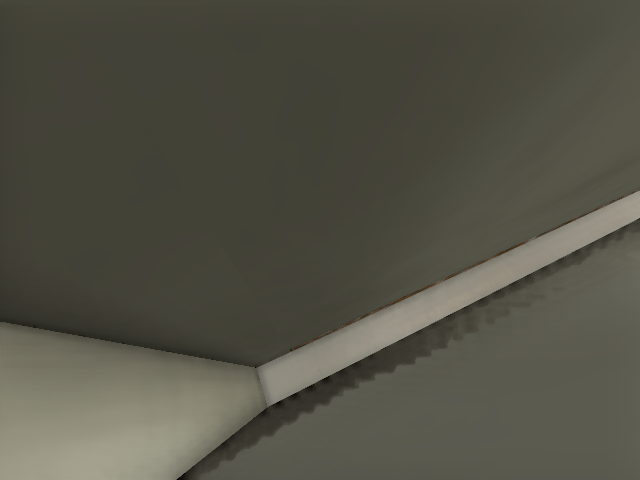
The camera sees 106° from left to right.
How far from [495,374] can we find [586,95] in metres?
0.200

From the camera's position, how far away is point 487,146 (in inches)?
6.39

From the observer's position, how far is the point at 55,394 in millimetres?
122

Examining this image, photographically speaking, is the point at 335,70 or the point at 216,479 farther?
the point at 216,479

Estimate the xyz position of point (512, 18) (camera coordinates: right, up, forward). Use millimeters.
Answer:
(71, 81, 89)

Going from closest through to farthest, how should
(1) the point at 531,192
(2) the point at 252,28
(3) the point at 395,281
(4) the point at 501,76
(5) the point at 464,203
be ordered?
(2) the point at 252,28 < (4) the point at 501,76 < (5) the point at 464,203 < (1) the point at 531,192 < (3) the point at 395,281

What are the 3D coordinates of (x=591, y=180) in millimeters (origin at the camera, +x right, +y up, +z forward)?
(468, 103, 418)

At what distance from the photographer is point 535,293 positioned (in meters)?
0.237

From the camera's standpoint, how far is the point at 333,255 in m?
0.212

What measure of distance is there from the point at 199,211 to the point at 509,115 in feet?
0.583

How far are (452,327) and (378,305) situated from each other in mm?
345

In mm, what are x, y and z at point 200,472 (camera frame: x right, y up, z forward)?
(-82, -160, 167)

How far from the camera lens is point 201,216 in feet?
0.352

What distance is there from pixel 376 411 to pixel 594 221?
144.3 centimetres

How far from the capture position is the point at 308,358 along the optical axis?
0.701 meters

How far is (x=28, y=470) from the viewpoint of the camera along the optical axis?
0.101 metres

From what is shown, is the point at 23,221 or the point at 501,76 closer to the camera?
the point at 23,221

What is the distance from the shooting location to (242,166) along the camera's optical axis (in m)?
0.094

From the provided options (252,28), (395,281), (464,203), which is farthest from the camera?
(395,281)

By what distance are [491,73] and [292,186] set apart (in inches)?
4.01

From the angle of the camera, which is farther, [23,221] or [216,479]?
[216,479]

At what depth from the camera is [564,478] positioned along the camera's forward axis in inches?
1.25

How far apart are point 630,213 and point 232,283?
5.399ft
